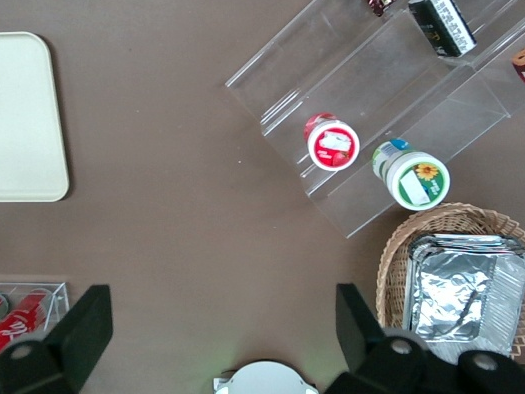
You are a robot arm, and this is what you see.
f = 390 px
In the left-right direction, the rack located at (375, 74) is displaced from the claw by 16.6 cm to the right.
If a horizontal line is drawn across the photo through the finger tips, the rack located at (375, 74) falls above it.
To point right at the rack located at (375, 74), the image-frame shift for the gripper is up.
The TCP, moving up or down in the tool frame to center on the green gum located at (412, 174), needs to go 0.8 cm up.
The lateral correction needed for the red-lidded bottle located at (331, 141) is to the right.
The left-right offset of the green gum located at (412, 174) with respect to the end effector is 16.1 cm to the right.
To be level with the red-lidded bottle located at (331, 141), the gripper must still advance 26.8 cm.
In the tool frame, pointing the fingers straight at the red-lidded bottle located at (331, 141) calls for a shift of 9.7 cm to the right and 3.4 cm up.
